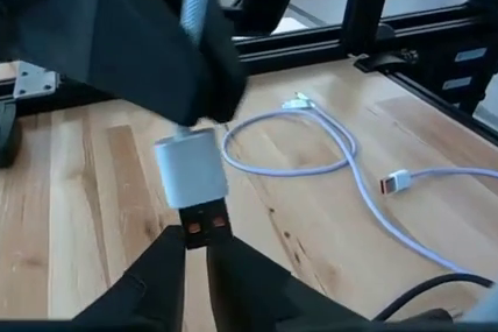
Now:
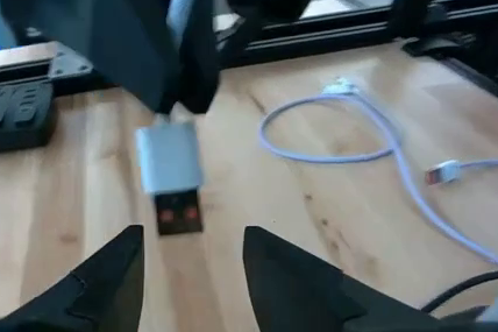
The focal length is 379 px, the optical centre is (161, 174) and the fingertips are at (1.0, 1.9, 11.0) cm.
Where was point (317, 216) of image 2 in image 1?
[279, 228]
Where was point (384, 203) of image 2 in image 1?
[343, 213]
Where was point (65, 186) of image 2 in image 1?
[30, 208]
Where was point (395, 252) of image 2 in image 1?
[354, 262]
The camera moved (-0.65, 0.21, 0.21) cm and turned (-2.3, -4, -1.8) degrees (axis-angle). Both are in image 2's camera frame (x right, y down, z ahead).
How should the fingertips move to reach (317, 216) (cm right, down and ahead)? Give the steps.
In image 1: (279, 228)
Lens distortion: small, but the parallax is too slight for a reliable depth
Estimated depth: about 28.1 cm
Right of the camera = (x - centre x) * depth / focal length = (317 - 161) * 28.1 / 379 = 11.6 cm
Down from the camera = (y - centre y) * depth / focal length = (216 - 174) * 28.1 / 379 = 3.1 cm
From the fingertips = (right, down, depth) - fingertips = (11.6, 3.1, 28.1) - (1.0, 1.9, 11.0) = (10.6, 1.2, 17.1) cm
Between the fingers? no
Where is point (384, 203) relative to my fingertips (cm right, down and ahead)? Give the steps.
In image 1: (343, 213)
Lens distortion: small
Corrected for the turn = (343, 213) rotated by (2.3, 4, 1.8) degrees = (375, 205)
Disparity in x = 375 - 384 = -9 px, too small to triangulate
Estimated depth: about 28.3 cm
Right of the camera: about 16.8 cm
Down from the camera: about 2.2 cm
From the fingertips = (right, down, depth) - fingertips = (16.8, 2.2, 28.3) - (1.0, 1.9, 11.0) = (15.8, 0.3, 17.3) cm
Between the fingers? no
